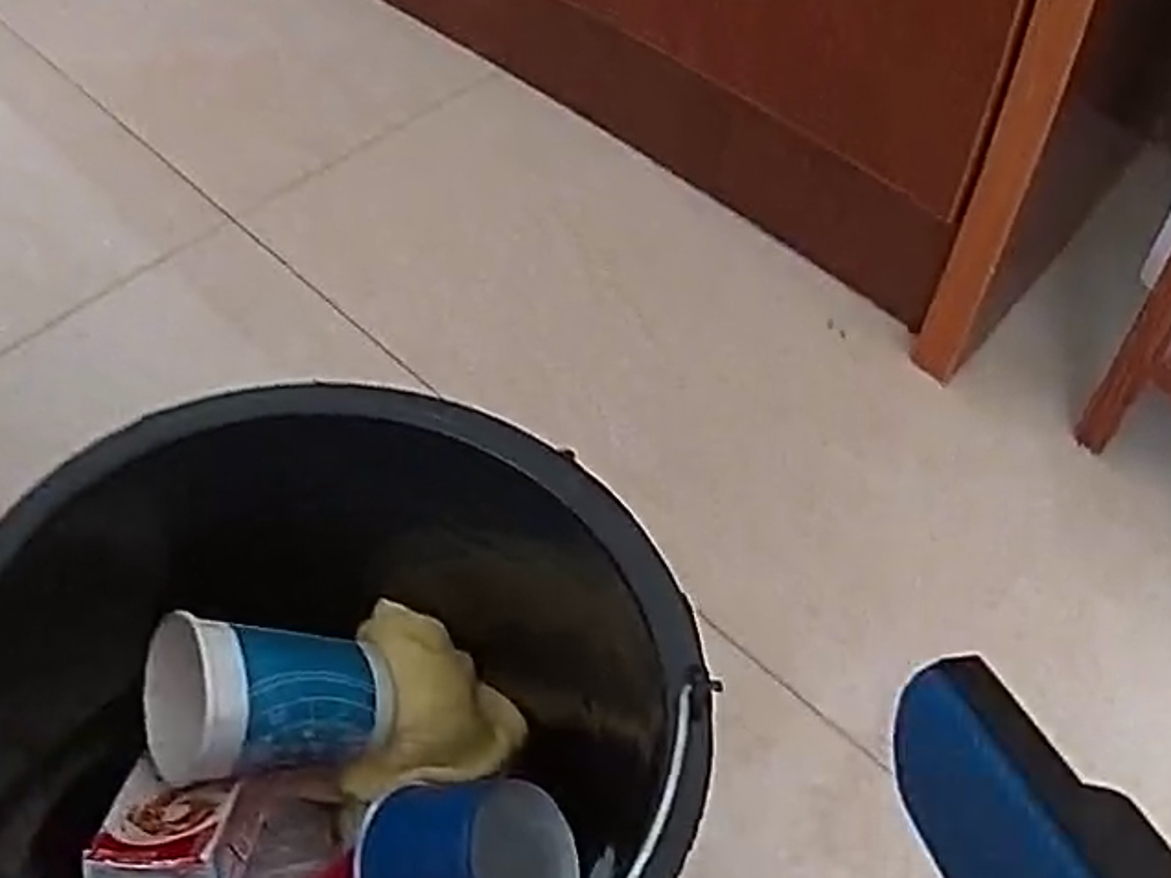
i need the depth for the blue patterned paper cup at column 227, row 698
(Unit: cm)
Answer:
about 39.6 cm
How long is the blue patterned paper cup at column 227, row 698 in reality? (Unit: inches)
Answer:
about 4.0 in
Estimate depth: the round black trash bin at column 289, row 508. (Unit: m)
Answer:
about 0.437 m
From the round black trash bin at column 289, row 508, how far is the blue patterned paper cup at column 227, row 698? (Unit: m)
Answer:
about 0.079 m
